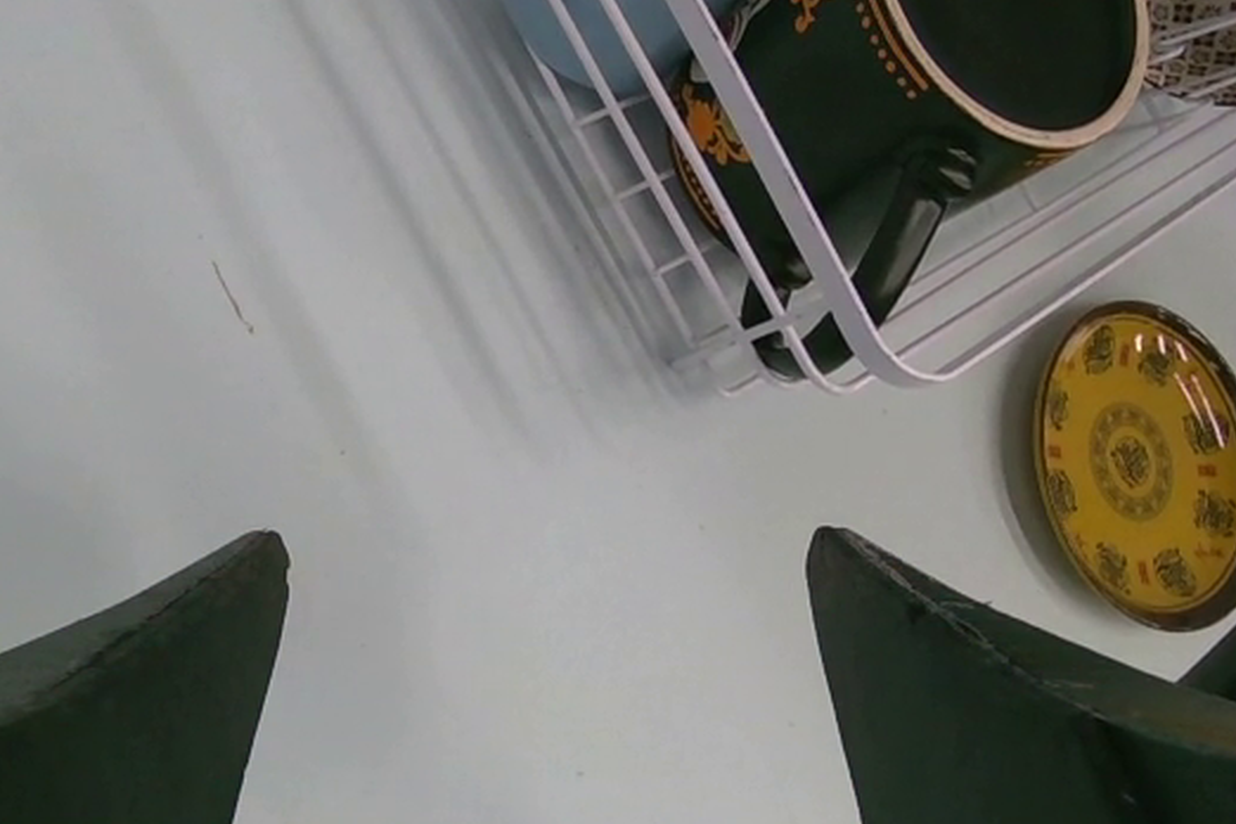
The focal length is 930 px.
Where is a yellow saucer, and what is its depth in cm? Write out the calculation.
Pixel: (1149, 443)
Edges: (1107, 306), (1195, 628)
Size in the image = √((1195 − 1107)² + (628 − 306)²) = 334 px
Real size ≈ 15.0 cm
Depth = focal length × real size / size in the image = 930 × 15.0 / 334 = 41.8 cm
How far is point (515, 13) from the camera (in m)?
0.314
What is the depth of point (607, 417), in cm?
32.9
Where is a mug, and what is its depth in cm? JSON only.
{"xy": [943, 36], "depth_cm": 24.2}
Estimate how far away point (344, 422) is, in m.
0.291
